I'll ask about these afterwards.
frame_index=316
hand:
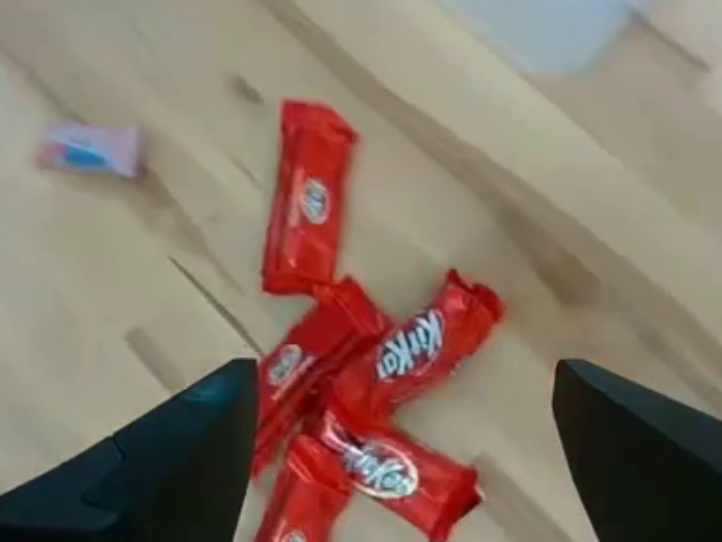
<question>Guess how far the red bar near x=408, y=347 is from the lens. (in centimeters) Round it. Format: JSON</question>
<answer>{"result_cm": 25}</answer>
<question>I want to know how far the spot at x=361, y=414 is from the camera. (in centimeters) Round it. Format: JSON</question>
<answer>{"result_cm": 25}</answer>
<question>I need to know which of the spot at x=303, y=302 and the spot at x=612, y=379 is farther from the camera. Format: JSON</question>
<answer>{"result": "spot at x=303, y=302"}</answer>
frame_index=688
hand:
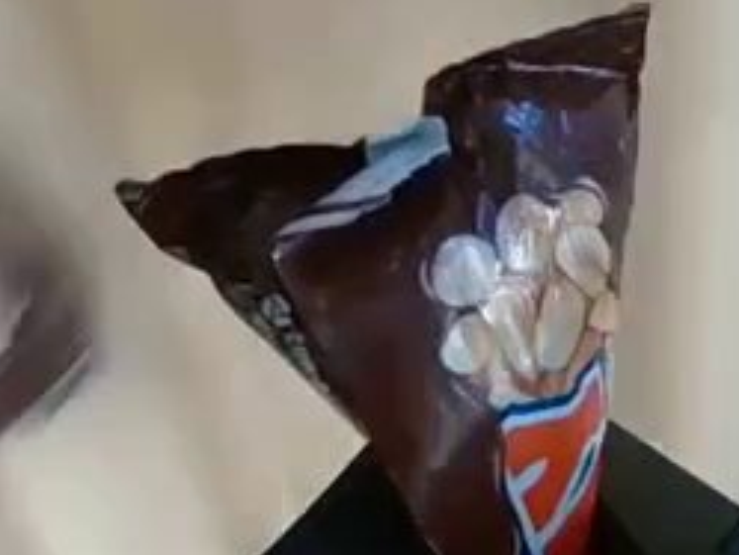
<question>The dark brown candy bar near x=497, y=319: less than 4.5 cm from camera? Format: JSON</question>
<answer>{"result": false}</answer>
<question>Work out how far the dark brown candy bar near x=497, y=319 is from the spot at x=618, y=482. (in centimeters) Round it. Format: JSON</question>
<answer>{"result_cm": 2}</answer>
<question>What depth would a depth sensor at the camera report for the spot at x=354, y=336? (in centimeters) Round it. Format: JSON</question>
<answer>{"result_cm": 7}</answer>
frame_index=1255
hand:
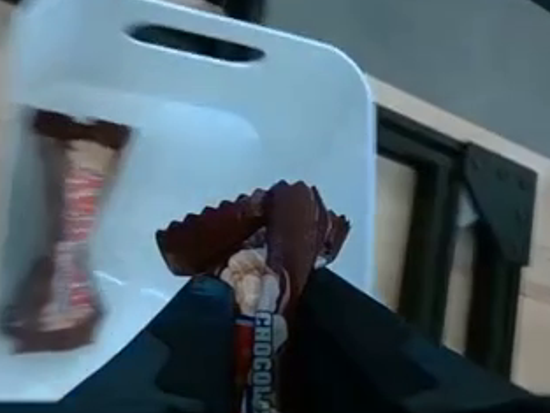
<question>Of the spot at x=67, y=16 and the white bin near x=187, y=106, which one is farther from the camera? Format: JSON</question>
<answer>{"result": "white bin near x=187, y=106"}</answer>
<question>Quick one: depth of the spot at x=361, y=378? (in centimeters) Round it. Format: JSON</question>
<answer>{"result_cm": 7}</answer>
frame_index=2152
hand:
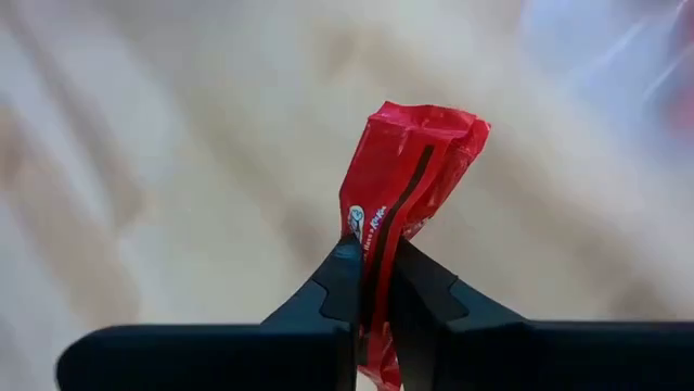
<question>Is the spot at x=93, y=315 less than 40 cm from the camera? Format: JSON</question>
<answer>{"result": true}</answer>
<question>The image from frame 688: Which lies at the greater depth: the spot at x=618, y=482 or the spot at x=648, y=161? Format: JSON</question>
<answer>{"result": "spot at x=648, y=161"}</answer>
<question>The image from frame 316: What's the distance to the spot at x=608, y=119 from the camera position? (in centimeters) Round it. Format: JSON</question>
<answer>{"result_cm": 27}</answer>
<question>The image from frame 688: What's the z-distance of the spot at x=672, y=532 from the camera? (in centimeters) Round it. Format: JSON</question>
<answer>{"result_cm": 7}</answer>
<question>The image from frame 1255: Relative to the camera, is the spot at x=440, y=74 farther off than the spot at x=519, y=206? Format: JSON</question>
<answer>{"result": true}</answer>
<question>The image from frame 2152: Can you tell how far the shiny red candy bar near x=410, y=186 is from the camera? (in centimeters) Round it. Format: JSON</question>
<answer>{"result_cm": 9}</answer>
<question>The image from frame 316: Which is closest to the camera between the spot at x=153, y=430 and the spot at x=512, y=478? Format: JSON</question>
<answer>{"result": "spot at x=153, y=430"}</answer>
